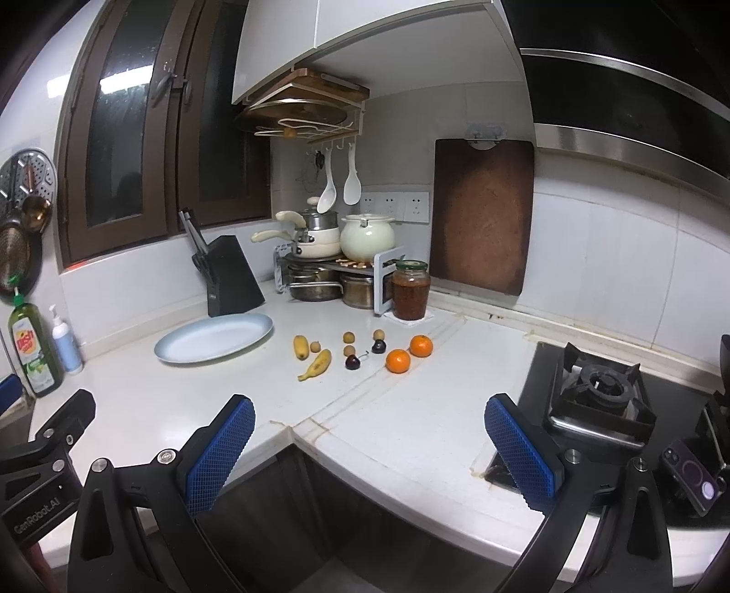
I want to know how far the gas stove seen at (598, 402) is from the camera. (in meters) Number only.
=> 0.331
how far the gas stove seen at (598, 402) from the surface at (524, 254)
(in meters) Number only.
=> 0.397
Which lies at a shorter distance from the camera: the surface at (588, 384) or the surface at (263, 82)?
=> surface at (588, 384)
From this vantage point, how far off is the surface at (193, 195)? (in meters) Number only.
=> 0.705
